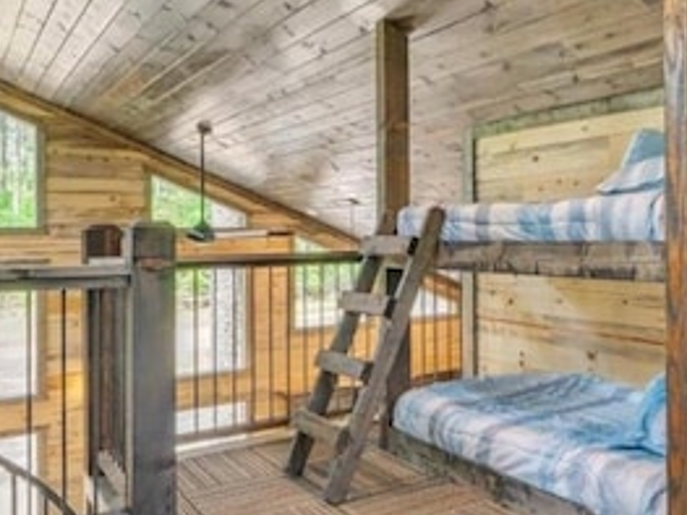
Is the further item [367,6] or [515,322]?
[515,322]

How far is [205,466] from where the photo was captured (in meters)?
3.28

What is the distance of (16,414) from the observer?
24.6 feet

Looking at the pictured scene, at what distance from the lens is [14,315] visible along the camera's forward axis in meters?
7.47

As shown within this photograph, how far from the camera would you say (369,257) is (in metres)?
3.17

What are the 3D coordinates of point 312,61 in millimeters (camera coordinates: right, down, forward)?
(-124, -1061, 4191)

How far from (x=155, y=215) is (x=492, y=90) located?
459 cm

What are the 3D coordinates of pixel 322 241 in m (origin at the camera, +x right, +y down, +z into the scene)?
(-0.14, -0.16, 8.04)

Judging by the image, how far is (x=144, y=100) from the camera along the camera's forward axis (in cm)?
621

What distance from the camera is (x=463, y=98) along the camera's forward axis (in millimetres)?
4102

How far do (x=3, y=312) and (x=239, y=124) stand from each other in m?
3.01

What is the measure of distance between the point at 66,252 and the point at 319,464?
497 cm

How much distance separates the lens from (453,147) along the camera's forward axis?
4754 mm

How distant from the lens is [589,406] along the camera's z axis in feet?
9.57

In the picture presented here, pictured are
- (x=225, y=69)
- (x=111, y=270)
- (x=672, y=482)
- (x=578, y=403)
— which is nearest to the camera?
(x=672, y=482)

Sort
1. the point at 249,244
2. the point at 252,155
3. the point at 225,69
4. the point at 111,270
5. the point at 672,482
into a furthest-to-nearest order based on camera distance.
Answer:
the point at 249,244 > the point at 252,155 > the point at 225,69 > the point at 111,270 > the point at 672,482

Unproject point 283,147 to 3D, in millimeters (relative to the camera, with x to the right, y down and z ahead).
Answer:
(-389, -834, 5946)

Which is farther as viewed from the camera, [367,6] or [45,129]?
[45,129]

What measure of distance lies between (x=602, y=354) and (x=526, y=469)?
1.38 meters

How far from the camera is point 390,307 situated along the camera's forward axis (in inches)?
113

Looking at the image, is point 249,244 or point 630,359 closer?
point 630,359

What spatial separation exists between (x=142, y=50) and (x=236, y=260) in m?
2.41

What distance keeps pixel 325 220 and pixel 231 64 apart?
10.3 ft
